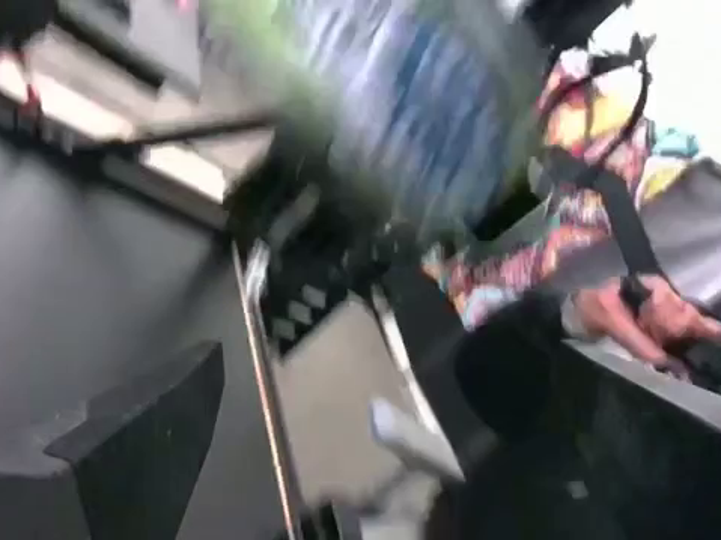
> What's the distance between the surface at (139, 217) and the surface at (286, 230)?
~15.8 in.
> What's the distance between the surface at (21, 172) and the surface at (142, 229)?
~5.0 in.
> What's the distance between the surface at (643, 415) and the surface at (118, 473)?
~3.2 in.
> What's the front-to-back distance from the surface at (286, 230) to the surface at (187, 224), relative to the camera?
~15.4 in.
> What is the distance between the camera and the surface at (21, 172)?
~18.9 in.
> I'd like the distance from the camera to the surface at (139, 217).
~22.3 in.
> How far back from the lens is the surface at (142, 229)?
~21.8 in.
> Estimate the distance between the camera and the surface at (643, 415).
~3.2 in.
